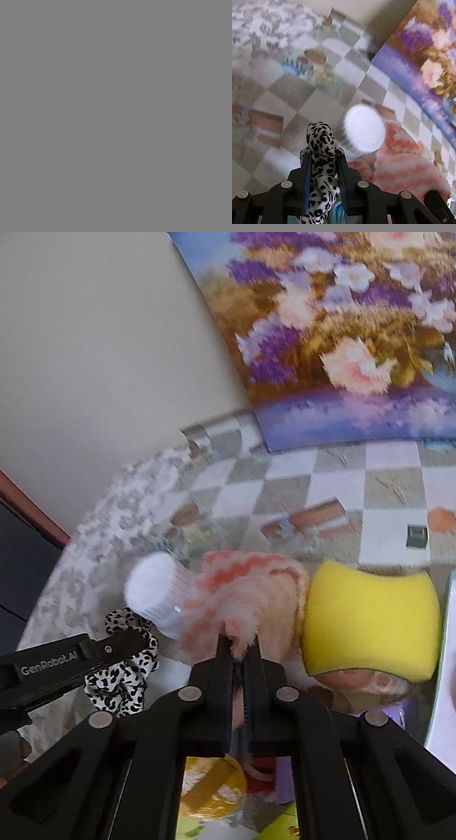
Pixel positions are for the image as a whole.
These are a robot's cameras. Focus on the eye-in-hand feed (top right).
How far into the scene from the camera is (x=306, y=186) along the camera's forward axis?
2.98 inches

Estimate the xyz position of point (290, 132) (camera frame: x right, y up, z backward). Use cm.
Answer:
(-8.0, -3.1, -20.2)

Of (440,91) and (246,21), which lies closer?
(246,21)

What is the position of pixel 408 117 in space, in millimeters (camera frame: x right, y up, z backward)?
(169, -11, -342)

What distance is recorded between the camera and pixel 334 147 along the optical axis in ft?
0.368

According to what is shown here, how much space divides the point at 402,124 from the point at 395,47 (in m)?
0.192

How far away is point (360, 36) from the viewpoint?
375mm

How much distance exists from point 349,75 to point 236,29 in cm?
31.1

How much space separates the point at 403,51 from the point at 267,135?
35.4 centimetres

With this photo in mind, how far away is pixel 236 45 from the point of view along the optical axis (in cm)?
21.8

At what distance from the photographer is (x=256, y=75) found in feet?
0.702

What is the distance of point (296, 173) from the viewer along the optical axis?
0.085 metres

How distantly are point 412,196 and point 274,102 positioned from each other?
22.1cm

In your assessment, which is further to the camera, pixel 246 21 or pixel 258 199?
pixel 246 21

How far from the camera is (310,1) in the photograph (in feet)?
1.236

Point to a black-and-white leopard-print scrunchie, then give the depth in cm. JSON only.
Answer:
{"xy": [321, 140], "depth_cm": 11.2}

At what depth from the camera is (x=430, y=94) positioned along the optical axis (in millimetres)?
359

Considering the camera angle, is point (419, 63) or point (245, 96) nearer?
point (245, 96)
